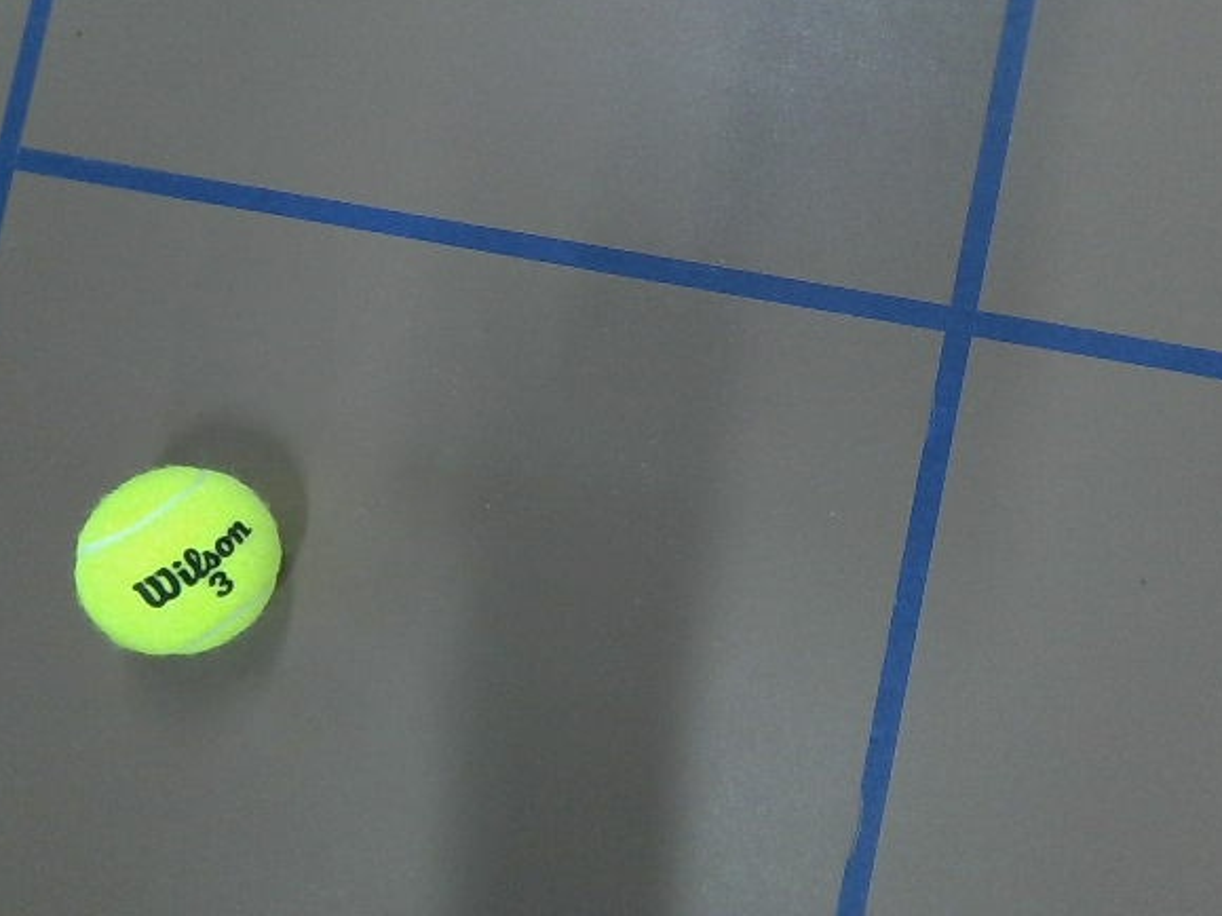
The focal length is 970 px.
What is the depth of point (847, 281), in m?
0.377
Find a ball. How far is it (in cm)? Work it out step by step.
Position in the image: (180, 547)
Opposite edges: (178, 467), (178, 653)
Apparent size = 653 − 467 = 186 px
Actual size ≈ 6.5 cm
Distance = focal length × actual size / apparent size = 970 × 6.5 / 186 = 33.9 cm
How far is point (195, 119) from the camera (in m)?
0.407
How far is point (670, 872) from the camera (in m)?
0.372
